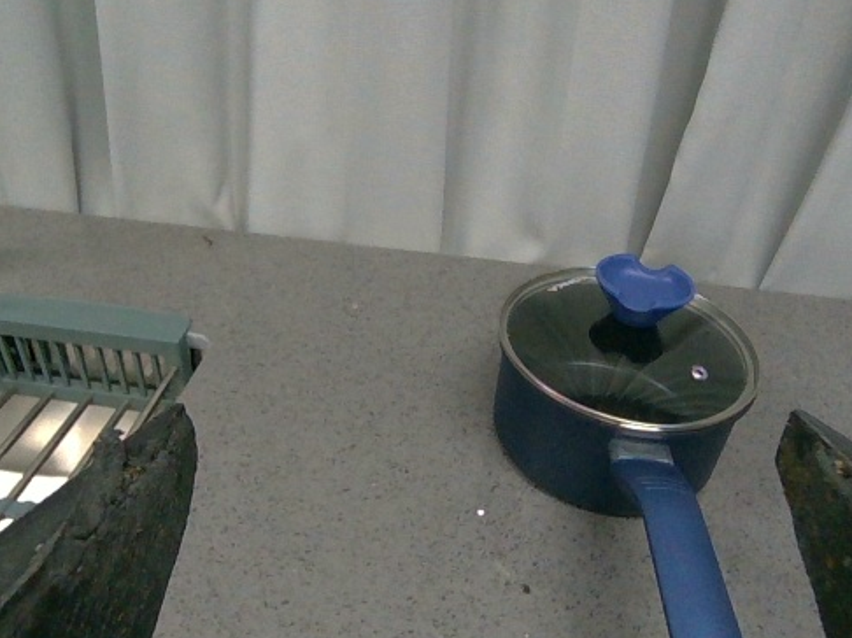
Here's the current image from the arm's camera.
Aligning the TCP with the pot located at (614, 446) requires a shift to the right.
Looking down the gripper's axis, the fingertips are behind the pot by 224 mm.
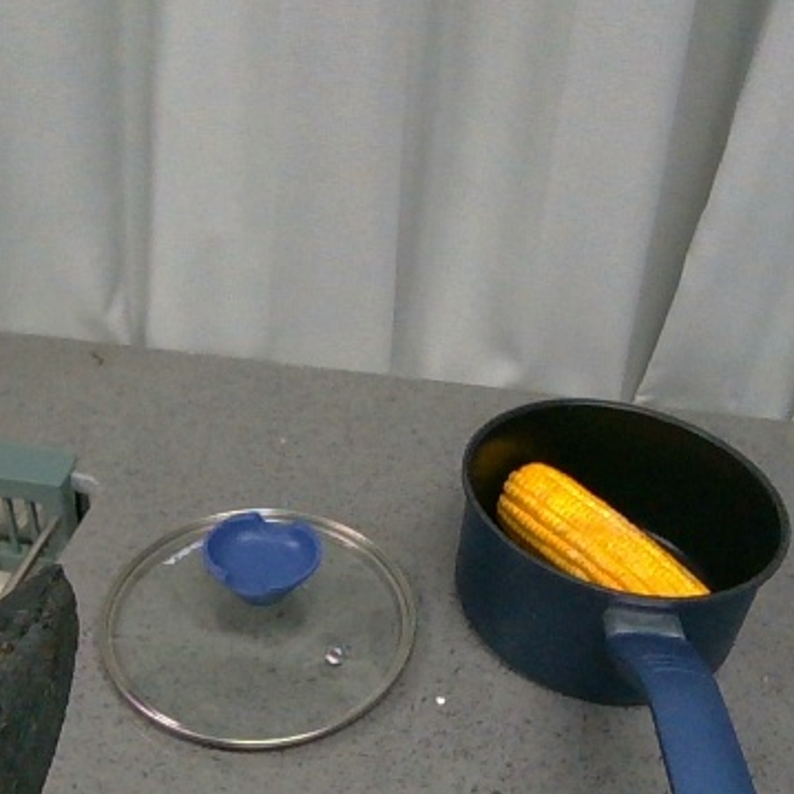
Aligning the TCP with the lid located at (270, 666) requires a shift to the left.
Looking down the gripper's axis, the fingertips are behind the pot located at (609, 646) by 211 mm.
